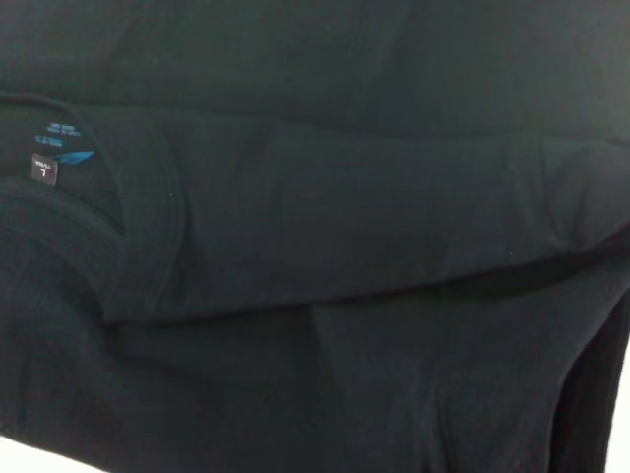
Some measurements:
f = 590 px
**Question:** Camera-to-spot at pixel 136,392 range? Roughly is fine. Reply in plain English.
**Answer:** Roughly 25 cm.

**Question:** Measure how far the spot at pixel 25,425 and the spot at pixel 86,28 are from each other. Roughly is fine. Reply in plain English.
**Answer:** Around 24 cm.

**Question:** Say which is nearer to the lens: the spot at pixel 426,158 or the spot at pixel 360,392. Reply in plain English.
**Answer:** I'd say the spot at pixel 360,392.

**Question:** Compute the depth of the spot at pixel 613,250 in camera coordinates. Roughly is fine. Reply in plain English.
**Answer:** That's 22 cm.

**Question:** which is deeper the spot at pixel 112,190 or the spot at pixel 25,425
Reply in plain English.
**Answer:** The more distant is the spot at pixel 112,190.

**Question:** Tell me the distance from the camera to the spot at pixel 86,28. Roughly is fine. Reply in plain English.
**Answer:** 37 cm.

